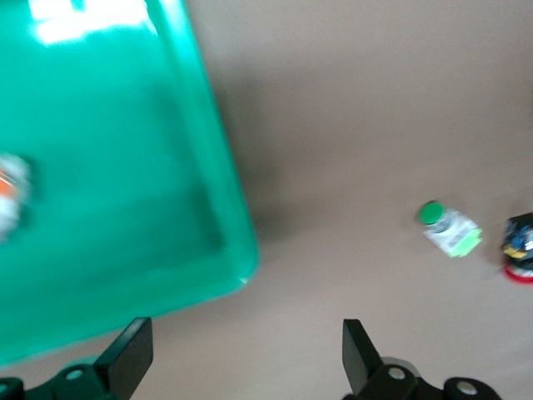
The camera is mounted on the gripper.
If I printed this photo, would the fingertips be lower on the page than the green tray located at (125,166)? yes
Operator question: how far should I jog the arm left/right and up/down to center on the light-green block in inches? right: 8.3 inches / up: 0.3 inches
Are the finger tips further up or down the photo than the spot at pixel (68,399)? up
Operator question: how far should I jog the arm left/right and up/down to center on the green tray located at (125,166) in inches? left: 4.0 inches / up: 3.3 inches
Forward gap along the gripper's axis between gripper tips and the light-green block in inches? around 6.4 inches
